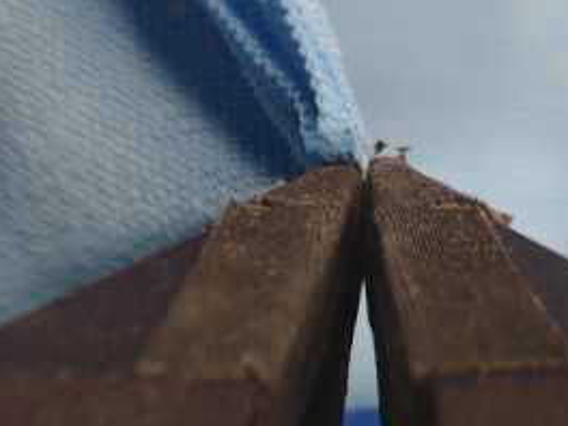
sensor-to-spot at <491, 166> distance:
23.1 centimetres
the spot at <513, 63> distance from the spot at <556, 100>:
1.0 centimetres
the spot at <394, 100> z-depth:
23.9 centimetres
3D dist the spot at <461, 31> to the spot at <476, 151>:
2.4 centimetres
